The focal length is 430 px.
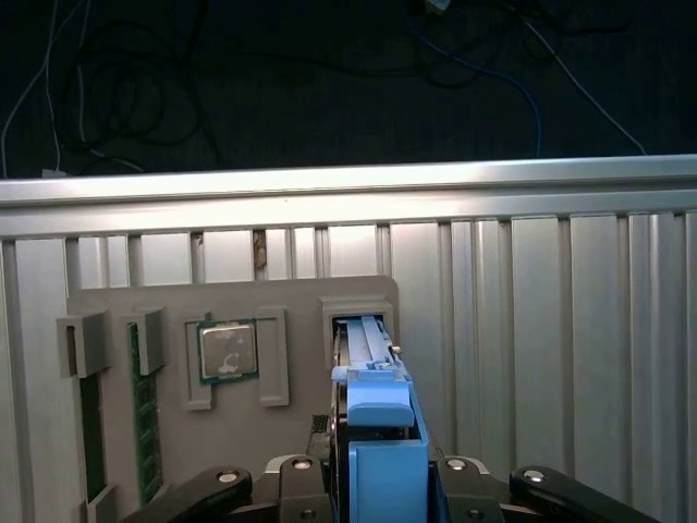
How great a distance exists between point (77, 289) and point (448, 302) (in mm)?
241

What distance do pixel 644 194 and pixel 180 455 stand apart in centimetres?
34.9

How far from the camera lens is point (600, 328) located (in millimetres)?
288

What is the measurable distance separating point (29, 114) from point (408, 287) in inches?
49.58

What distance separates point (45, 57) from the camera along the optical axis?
1.098m

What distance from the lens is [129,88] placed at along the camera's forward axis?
43.26 inches

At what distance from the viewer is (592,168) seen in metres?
0.283

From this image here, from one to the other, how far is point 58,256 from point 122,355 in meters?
0.077

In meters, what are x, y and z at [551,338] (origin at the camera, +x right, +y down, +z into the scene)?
(0.136, 0.048, 0.287)

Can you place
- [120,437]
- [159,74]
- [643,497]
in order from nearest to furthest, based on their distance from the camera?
[120,437]
[643,497]
[159,74]

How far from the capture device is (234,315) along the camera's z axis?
0.879 ft

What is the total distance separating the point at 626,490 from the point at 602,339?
106mm

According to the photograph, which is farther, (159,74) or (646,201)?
(159,74)

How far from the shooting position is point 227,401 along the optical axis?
0.271m

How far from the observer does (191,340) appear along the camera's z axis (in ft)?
0.858

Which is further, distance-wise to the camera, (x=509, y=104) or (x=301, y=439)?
(x=509, y=104)

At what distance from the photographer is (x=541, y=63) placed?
1127mm

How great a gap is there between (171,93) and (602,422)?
1.164 metres

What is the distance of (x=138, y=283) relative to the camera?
0.908ft

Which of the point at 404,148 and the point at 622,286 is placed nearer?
the point at 622,286

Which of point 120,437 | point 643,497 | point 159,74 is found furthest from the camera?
point 159,74

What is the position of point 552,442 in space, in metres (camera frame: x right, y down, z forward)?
(0.138, 0.119, 0.289)

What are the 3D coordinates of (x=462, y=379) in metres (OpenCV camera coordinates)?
(0.076, 0.075, 0.286)
